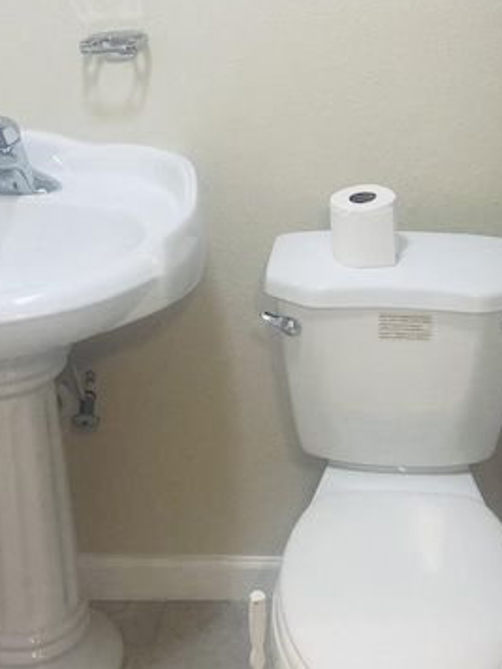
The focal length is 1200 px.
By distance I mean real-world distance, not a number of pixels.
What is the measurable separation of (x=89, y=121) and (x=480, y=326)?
700 millimetres

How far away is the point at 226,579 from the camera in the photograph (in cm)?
223

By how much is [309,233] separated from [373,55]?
0.30m

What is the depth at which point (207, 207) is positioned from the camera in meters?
1.95

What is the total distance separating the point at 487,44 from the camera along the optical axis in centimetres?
178

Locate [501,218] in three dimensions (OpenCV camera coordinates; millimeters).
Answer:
(404, -185, 1905)

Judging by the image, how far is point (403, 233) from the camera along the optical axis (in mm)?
1883

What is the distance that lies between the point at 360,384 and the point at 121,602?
73cm

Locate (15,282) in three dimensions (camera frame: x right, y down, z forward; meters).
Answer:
(-0.34, -0.08, 1.78)

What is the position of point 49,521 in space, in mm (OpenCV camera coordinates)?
(-316, 290, 1993)

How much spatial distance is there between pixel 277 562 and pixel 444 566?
25.1 inches

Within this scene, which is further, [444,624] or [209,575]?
[209,575]

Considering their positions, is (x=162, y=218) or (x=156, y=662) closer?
(x=162, y=218)

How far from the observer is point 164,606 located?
7.38 ft

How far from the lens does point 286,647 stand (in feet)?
5.06

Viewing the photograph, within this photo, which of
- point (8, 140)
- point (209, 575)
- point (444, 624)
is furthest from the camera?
point (209, 575)

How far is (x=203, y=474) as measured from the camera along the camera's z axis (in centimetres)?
217

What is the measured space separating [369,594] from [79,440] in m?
0.76

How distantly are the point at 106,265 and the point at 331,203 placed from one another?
1.19 feet

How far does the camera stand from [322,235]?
6.12ft

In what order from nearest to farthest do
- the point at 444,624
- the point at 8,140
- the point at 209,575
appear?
the point at 444,624 → the point at 8,140 → the point at 209,575

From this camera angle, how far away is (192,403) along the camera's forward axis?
6.93 feet

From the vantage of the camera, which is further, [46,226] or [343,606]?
[46,226]
